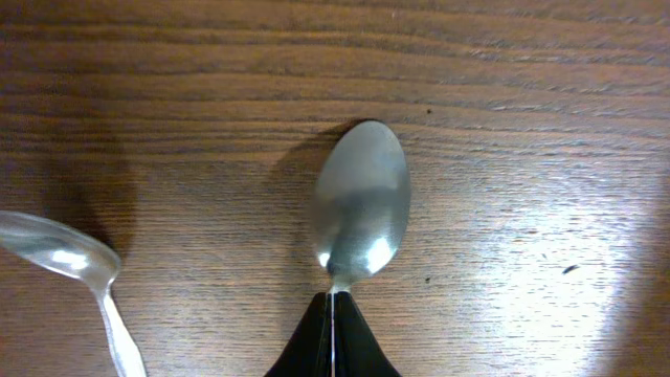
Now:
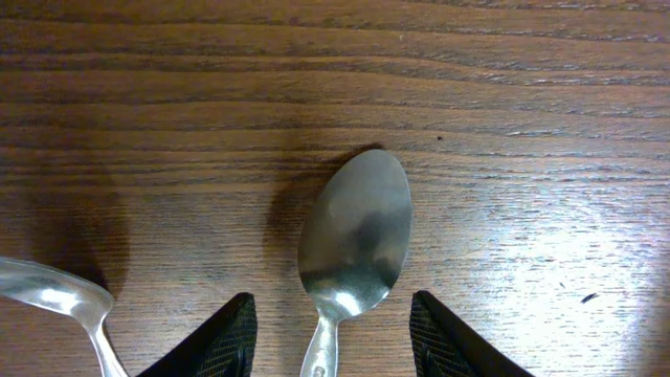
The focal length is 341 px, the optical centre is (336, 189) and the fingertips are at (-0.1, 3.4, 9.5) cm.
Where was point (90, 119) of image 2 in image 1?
[102, 89]
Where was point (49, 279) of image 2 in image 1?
[62, 240]
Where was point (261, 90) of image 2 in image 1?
[262, 63]
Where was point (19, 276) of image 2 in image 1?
[34, 236]
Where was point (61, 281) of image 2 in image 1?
[73, 242]
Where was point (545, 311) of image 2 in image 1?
[529, 282]
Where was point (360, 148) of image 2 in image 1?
[355, 120]
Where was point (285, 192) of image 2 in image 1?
[283, 161]
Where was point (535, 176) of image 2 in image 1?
[518, 150]
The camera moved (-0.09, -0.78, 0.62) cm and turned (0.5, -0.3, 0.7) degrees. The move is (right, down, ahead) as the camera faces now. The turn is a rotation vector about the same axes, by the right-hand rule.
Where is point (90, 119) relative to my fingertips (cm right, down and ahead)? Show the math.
In image 1: (102, 89)
Lens distortion: small
With the camera's turn undone = (102, 89) rotated by (-0.5, 0.3, -0.7) degrees = (104, 95)
Shift in y = 95 - 119 = -24 px
Pixels from centre = 95 - 189 = -94 px
Depth = (focal length * move down - pixels from centre * move ahead) / shift = (341 * (-0.78) - (-94) * 0.62) / (-24) = (-265.98 - (-58.28)) / (-24) = -207.7 / (-24) = 8.7 cm
Right of the camera = (x - centre x) * depth / focal length = (90 - 336) * 8.7 / 341 = -6.3 cm
Down from the camera = (y - centre y) * depth / focal length = (119 - 189) * 8.7 / 341 = -1.8 cm
From the fingertips = (right, down, depth) - fingertips = (-6.3, -1.8, 8.7) - (-0.1, 3.4, 9.5) = (-6.2, -5.2, -0.8) cm
Between the fingers? no
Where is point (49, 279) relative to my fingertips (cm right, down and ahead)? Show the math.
In image 1: (62, 240)
Lens distortion: small
With the camera's turn undone = (62, 240) rotated by (-0.5, 0.3, -0.7) degrees = (65, 246)
Shift in y = 246 - 279 = -33 px
Pixels from centre = 246 - 189 = 57 px
Depth = (focal length * move down - pixels from centre * move ahead) / shift = (341 * (-0.78) - 57 * 0.62) / (-33) = (-265.98 - 35.34) / (-33) = -301.32 / (-33) = 9.1 cm
Right of the camera = (x - centre x) * depth / focal length = (49 - 336) * 9.1 / 341 = -7.7 cm
Down from the camera = (y - centre y) * depth / focal length = (279 - 189) * 9.1 / 341 = 2.4 cm
From the fingertips = (right, down, depth) - fingertips = (-7.7, 2.4, 9.1) - (-0.1, 3.4, 9.5) = (-7.6, -1.0, -0.4) cm
Between the fingers? no
